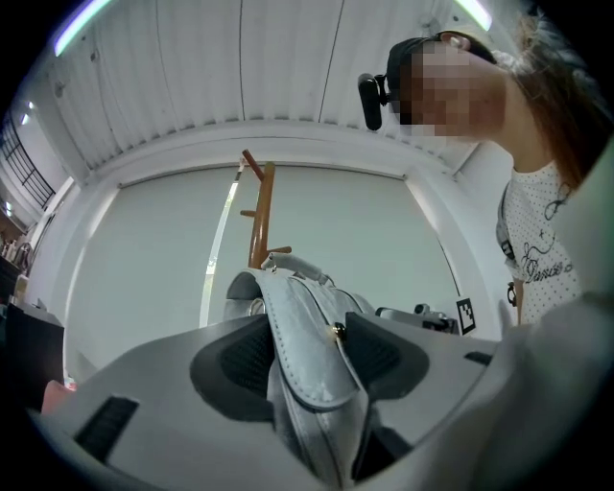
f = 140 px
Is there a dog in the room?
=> No, there isn't.
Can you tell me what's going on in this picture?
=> A fisheye view from a gripper shows a pale grey bag between its dark pads, with a wooden stand behind it and a person wearing head-mounted gear on the right, in a white room.
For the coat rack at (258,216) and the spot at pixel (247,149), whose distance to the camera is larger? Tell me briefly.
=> My answer is the spot at pixel (247,149).
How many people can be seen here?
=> One person
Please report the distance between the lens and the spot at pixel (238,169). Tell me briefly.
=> 1134 millimeters or so.
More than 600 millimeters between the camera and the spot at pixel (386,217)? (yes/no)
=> Yes
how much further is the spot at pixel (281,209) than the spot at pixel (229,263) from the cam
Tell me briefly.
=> It's 237 millimeters deeper.
